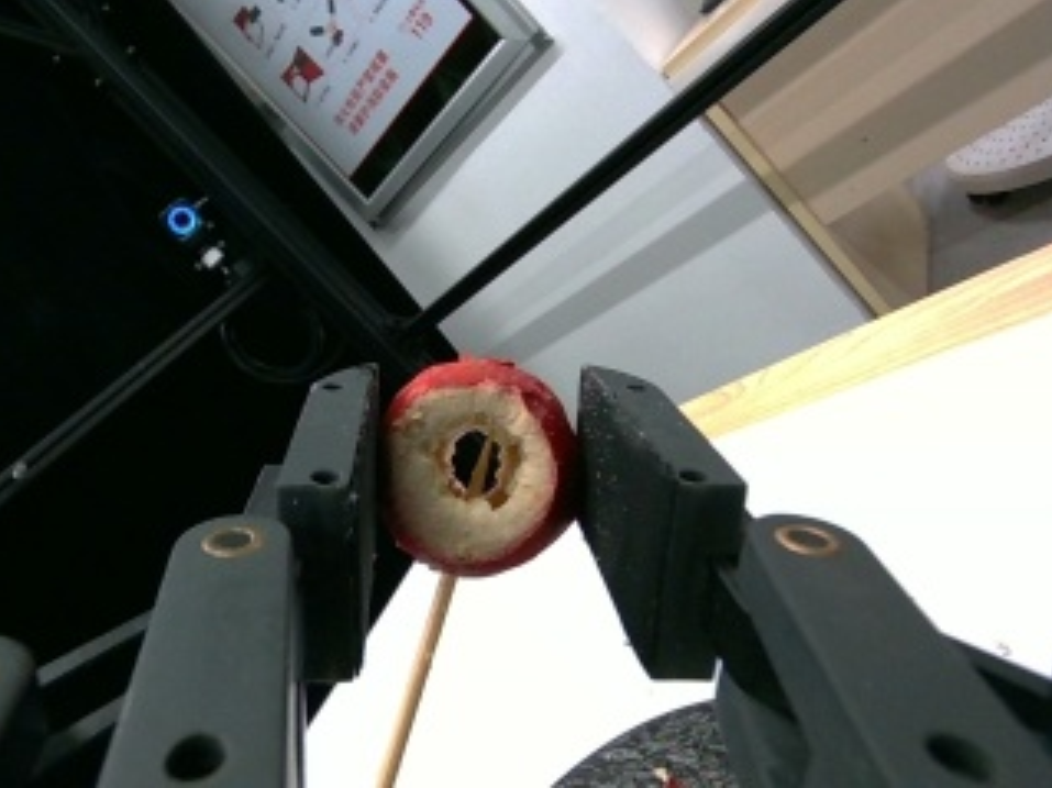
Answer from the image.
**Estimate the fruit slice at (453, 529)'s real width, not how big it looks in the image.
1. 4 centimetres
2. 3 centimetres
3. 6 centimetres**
2

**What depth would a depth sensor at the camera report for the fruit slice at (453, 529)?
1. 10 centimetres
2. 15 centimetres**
1

